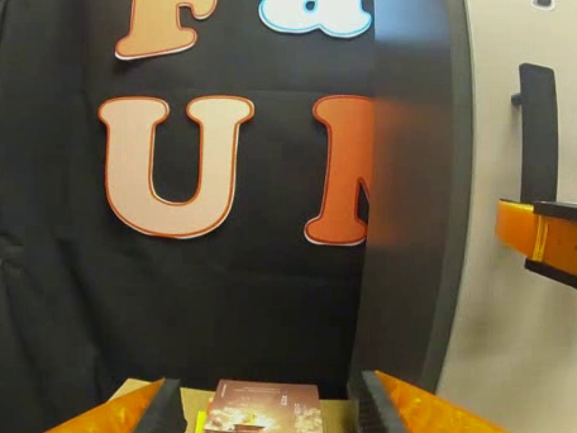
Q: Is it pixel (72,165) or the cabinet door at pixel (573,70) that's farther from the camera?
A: Between pixel (72,165) and the cabinet door at pixel (573,70), the greater distance from the camera belongs to pixel (72,165).
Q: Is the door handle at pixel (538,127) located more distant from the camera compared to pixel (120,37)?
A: no
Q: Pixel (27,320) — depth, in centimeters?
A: Pixel (27,320) appears at a camera distance of 76.5 cm.
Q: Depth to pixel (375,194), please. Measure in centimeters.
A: The camera sees pixel (375,194) at a depth of 59.5 cm.
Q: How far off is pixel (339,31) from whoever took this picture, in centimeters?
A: Looking through the camera, pixel (339,31) is about 76.8 cm away.
